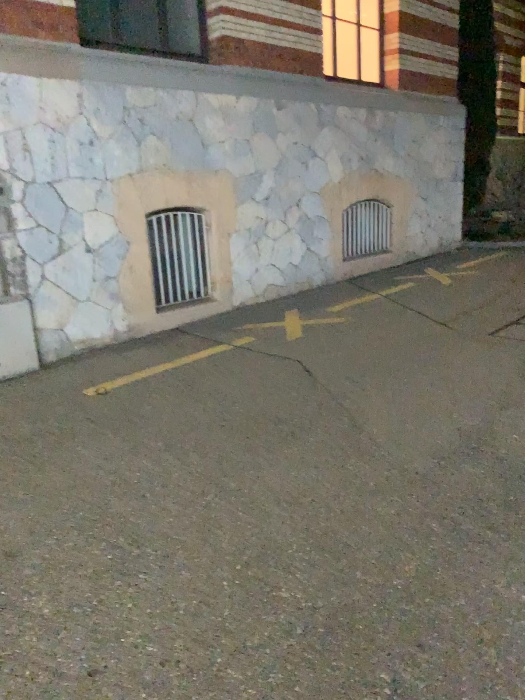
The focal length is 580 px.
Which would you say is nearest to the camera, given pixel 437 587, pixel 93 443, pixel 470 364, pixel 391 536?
pixel 437 587

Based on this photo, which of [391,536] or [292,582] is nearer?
[292,582]

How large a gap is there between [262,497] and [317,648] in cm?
97

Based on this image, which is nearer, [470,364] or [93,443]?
[93,443]

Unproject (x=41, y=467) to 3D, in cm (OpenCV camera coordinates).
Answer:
(-127, 72, 333)

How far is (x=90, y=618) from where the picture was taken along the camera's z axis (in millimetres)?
2150

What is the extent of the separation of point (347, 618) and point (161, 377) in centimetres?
297

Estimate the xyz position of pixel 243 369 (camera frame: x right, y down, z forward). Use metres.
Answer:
(-0.15, 0.22, 4.76)

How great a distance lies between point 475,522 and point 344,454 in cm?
87

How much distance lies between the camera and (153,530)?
8.75ft

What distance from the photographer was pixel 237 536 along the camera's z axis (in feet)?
8.49

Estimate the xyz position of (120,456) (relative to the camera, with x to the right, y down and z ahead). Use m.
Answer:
(-0.83, 0.67, 3.40)

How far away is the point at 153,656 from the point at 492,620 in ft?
3.86

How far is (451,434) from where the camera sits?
3412 mm

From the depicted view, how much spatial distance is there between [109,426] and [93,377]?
1.21 m

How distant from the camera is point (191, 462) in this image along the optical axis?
10.7 ft

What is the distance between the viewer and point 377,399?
157 inches

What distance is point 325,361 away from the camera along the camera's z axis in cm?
479

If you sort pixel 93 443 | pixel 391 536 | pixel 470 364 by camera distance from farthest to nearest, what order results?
pixel 470 364
pixel 93 443
pixel 391 536

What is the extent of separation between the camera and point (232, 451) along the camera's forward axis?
133 inches

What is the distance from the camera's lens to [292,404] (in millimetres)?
3988

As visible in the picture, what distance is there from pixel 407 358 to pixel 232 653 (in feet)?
10.3
